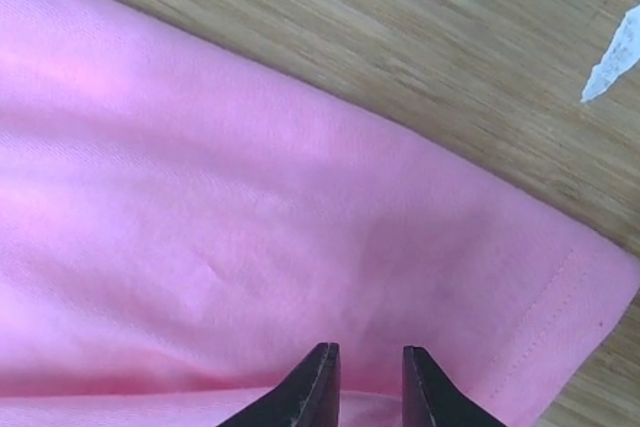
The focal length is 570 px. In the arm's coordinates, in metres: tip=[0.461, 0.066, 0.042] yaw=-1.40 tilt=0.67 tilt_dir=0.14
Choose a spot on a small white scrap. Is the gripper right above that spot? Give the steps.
Small white scrap: pixel (632, 39)
Going straight down, the gripper lands at: (366, 332)
Error right in the image ≈ 0.072 m
Error up in the image ≈ 0.084 m
Image right, in the arm's axes = (cos(yaw), sin(yaw)) = (cos(-1.40), sin(-1.40)) = (0.170, -0.985)
Image up, in the arm's axes = (-sin(yaw), cos(yaw)) = (0.985, 0.170)
Move = error right × image right + error up × image up = 0.072 × (0.170, -0.985) + 0.084 × (0.985, 0.170) = (0.095, -0.057) m
Goal = tip + move = (0.461, 0.066) + (0.095, -0.057) = (0.556, 0.009) m
Distance to move = √(0.095² + (-0.057)²) = 0.111 m
Lined up (within 0.02 m)? 0.111 ≥ 0.02, so no
